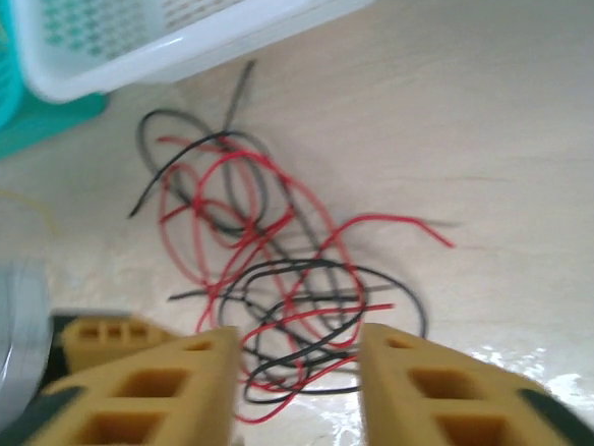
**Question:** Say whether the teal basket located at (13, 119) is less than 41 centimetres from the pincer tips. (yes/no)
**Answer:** Yes.

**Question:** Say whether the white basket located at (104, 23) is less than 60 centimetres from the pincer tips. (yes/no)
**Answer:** Yes.

